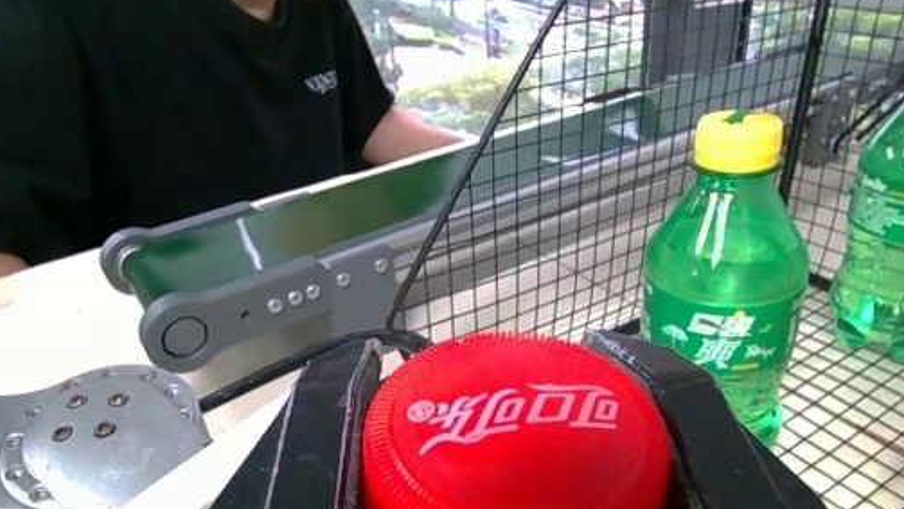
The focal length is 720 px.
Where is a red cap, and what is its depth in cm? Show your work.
Pixel: (518, 461)
Edges: (365, 491), (665, 491)
Span in the image = 665 - 365 = 300 px
Actual span: about 2.8 cm
Depth = focal length * actual span / span in the image = 720 * 2.8 / 300 = 6.7 cm
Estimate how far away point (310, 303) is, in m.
0.371
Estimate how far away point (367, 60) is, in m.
0.921
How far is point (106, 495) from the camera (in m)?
0.189
